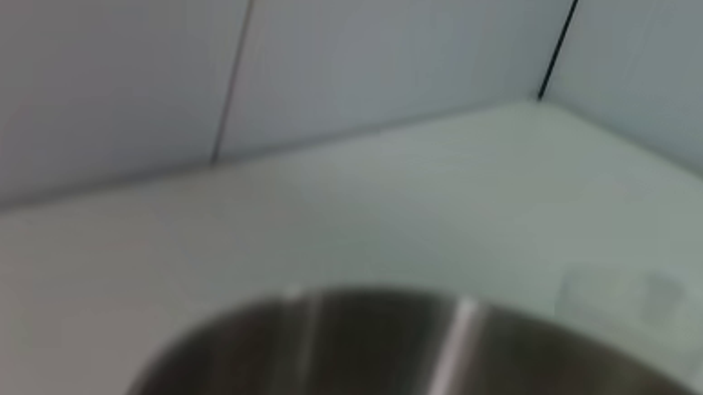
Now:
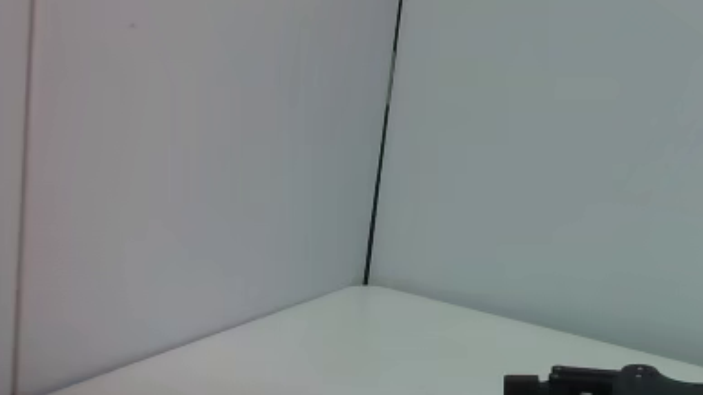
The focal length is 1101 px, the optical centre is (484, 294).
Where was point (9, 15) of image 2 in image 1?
out of view
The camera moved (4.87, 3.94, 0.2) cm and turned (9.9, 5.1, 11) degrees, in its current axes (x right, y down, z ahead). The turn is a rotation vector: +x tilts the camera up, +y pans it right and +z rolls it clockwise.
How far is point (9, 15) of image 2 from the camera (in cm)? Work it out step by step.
In image 1: out of view, so can't triangulate
Estimated depth ≈ 53.7 cm
